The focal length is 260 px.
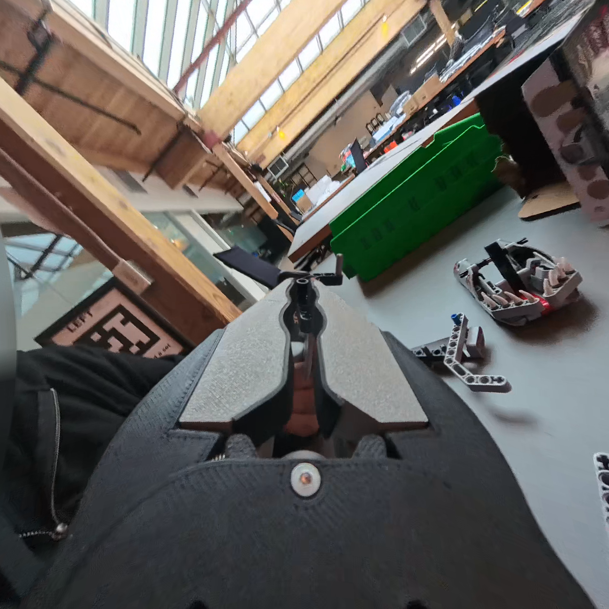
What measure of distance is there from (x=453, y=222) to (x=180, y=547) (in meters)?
0.48

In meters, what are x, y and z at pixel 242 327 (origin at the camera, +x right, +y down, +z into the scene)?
(-0.023, 0.009, 0.096)

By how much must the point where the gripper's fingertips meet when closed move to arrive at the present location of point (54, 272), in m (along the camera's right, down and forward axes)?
(-2.810, -0.348, 2.722)

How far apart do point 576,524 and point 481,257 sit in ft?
0.83

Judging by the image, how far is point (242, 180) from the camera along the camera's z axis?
16.308ft

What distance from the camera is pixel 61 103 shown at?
281.6cm

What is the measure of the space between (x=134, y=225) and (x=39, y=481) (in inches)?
35.85

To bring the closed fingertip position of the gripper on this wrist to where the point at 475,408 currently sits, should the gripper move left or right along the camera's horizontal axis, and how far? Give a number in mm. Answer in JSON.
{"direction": "right", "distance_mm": 118}

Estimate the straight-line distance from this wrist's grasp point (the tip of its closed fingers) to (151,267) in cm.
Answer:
96.2

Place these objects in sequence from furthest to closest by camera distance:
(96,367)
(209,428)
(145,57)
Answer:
(145,57) → (96,367) → (209,428)

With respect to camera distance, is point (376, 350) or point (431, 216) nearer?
point (376, 350)

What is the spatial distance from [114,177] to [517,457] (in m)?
4.96

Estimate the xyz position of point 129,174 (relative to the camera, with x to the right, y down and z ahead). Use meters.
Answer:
(-2.796, -2.081, 4.084)

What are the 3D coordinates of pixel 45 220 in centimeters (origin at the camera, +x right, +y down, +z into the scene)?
(-87.4, -28.4, 86.4)

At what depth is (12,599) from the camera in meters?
0.17

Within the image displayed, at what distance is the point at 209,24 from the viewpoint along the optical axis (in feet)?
13.23

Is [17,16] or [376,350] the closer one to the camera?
[376,350]

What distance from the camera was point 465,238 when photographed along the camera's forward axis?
0.35 m

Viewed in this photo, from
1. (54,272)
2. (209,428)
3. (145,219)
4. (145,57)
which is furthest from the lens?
(145,57)

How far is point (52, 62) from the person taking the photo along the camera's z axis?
2.49m

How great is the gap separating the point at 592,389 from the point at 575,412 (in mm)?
16

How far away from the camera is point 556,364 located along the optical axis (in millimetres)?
162

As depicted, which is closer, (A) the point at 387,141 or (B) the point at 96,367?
(B) the point at 96,367

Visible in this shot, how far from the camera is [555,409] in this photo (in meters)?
0.15

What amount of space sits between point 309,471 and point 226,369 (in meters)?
0.04

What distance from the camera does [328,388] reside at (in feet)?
0.24

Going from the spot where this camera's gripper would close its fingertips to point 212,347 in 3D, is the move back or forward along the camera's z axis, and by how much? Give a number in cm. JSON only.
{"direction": "back", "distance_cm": 6.6}
